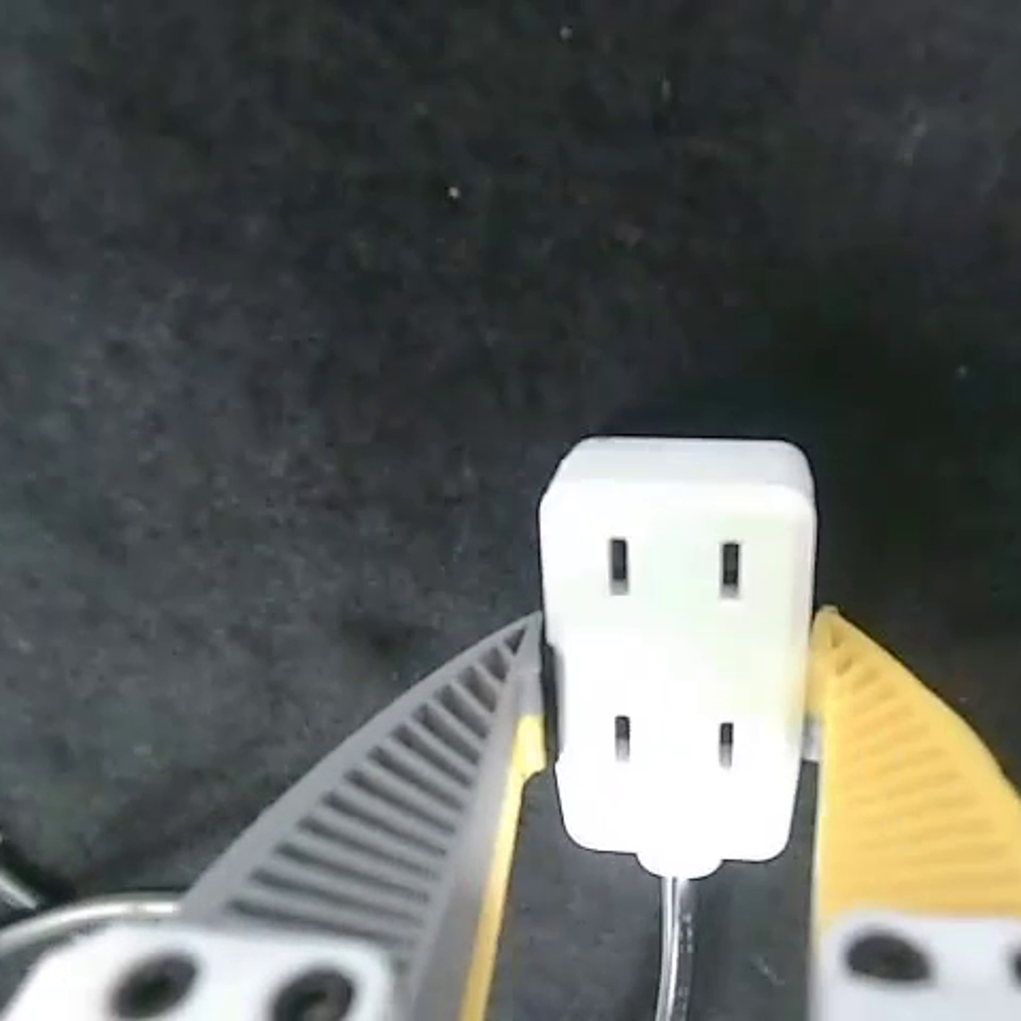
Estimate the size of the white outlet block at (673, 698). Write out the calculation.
Physical span ≈ 5.5 cm
Endpoints: (669, 877), (679, 439)
Span in pixels = sqrt((679 - 669)^2 + (877 - 439)^2) = 438 px
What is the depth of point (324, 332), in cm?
12.3
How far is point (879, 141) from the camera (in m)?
0.109
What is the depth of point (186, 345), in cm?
12.6
